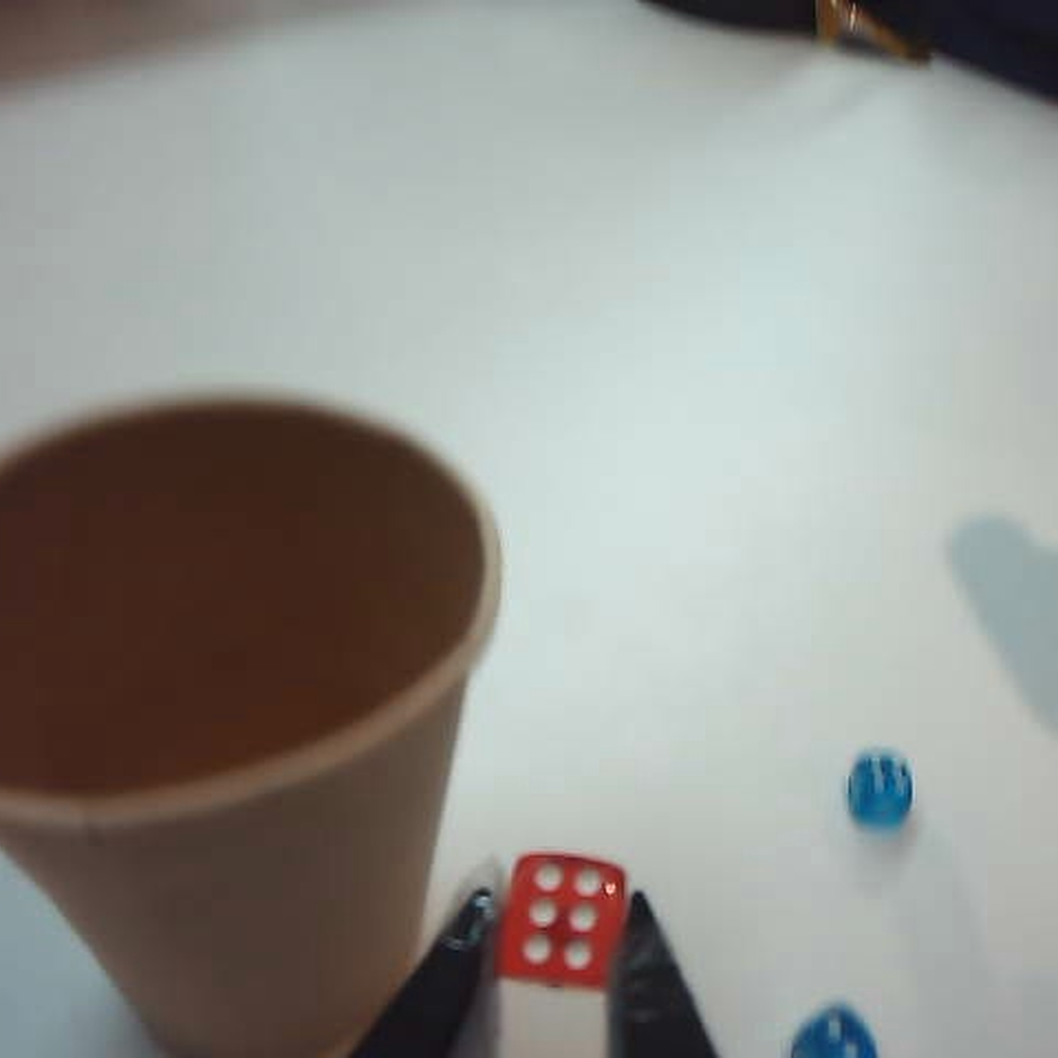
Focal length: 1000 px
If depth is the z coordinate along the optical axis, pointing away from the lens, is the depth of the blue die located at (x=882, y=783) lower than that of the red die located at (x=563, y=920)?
no
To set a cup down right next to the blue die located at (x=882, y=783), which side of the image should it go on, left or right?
right
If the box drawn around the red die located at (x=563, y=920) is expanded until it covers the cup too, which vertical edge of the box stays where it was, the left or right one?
right
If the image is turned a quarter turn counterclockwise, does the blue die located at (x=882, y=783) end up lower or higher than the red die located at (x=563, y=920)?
higher
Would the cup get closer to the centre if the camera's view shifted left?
yes
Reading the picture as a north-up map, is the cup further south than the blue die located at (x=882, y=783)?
no
